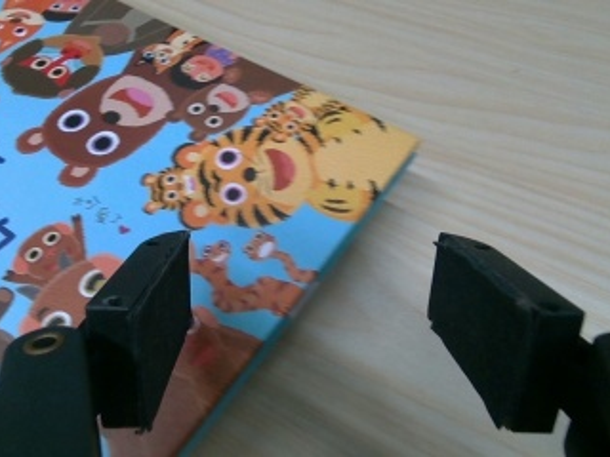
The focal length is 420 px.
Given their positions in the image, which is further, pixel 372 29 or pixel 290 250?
pixel 372 29

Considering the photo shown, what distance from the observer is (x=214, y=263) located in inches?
4.63

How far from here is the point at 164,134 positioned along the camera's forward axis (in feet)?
0.470

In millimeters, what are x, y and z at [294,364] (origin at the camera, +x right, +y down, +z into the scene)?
(-4, 44, 134)

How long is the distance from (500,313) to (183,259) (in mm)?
61

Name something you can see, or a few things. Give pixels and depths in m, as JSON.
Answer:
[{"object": "picture book", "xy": [103, 143], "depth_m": 0.140}]

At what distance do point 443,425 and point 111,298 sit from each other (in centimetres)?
10.6

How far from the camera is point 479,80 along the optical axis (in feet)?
0.669

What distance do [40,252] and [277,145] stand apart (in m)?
0.082

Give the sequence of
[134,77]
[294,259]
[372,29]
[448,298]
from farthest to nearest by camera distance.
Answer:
[372,29] > [134,77] > [294,259] > [448,298]

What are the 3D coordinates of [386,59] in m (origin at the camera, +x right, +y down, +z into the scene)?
(0.040, -0.085, 0.213)

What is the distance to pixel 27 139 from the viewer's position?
0.141 metres

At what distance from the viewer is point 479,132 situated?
0.612ft

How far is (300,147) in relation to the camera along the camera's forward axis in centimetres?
14.1

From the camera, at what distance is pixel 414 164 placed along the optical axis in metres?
0.177

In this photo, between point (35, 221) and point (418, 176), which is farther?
point (418, 176)

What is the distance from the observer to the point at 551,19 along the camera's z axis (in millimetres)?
228
